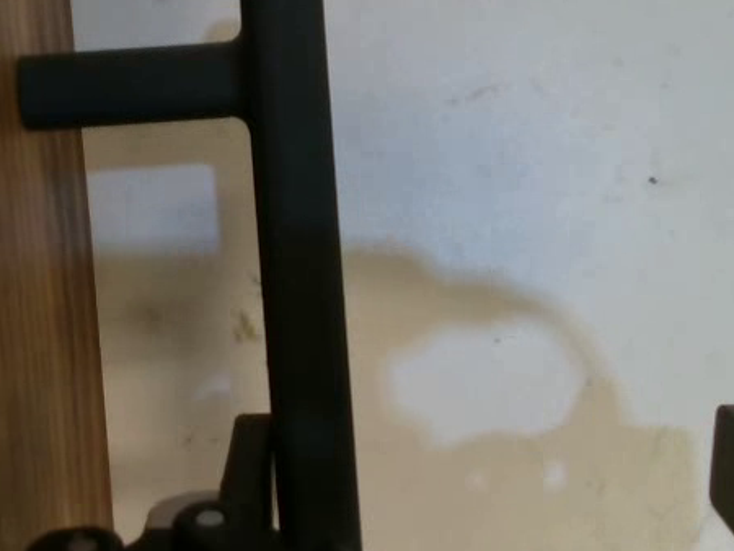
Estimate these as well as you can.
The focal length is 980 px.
Estimate the real-world distance between the handle seen at 294,204 and pixel 403,132. Answer in metres. Format: JSON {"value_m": 0.077}
From the camera's viewpoint, is the handle seen at 294,204 closer in than pixel 403,132? Format: JSON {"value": true}
camera to pixel 224,222 distance pls
Answer in metres. Format: JSON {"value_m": 0.245}
I'd like the distance from the camera to pixel 689,483. Answer in metres. Format: JSON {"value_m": 0.254}
Checking: how far is pixel 552,124 from my camera right now, in metres? Format: JSON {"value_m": 0.249}
Checking: how far is pixel 209,440 from my camera right now, in metres? Format: JSON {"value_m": 0.248}
Pixel 214,468 from pixel 428,261, distance, in metres? Format: JSON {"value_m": 0.075}
